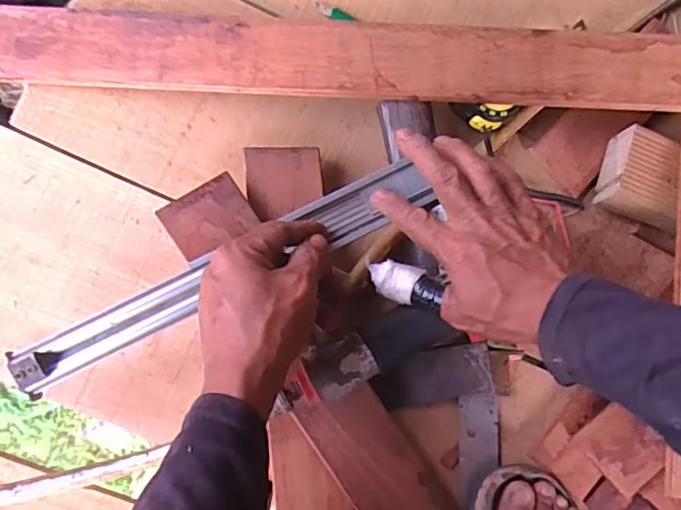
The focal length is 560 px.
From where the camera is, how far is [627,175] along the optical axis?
469mm

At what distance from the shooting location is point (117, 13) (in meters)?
0.506

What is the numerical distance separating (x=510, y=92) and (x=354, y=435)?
0.312 metres

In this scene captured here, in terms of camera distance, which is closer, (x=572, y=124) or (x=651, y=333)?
(x=651, y=333)

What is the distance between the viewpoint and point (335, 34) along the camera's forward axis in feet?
1.585

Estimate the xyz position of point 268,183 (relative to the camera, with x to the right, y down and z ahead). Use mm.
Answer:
(-59, -60, 483)

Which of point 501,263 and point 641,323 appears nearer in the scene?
point 641,323

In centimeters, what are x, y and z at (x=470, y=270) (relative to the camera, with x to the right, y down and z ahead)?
(9.1, 1.1, 38.3)

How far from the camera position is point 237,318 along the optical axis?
0.347 metres

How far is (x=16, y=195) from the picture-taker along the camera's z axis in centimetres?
50.7

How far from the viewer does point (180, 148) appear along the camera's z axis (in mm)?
514

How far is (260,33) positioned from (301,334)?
0.273 meters

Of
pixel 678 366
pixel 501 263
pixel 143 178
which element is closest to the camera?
pixel 678 366

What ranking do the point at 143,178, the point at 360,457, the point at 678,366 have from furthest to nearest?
the point at 143,178 → the point at 360,457 → the point at 678,366

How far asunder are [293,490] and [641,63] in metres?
0.454

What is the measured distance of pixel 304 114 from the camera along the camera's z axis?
0.520 m

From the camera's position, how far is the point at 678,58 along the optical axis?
451 mm

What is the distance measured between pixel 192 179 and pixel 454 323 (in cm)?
26.8

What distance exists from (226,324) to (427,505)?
24.5 cm

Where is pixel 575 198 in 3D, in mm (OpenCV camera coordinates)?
(223, -53, 515)

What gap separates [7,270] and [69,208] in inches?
2.79

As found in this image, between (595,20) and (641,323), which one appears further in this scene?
(595,20)

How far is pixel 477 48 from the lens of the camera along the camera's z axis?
47.1cm
